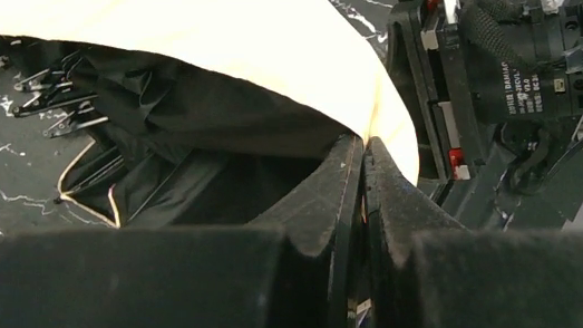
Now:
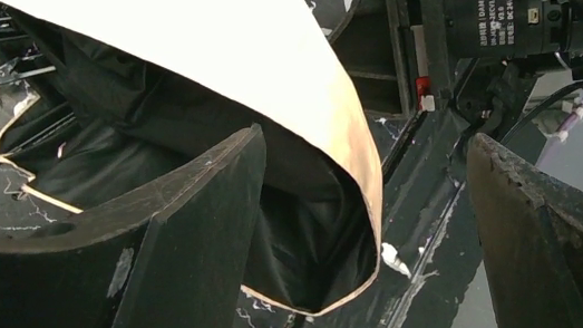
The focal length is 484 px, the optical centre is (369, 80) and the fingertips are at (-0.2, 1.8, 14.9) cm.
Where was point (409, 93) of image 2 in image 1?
[443, 161]
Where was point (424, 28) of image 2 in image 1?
[451, 104]
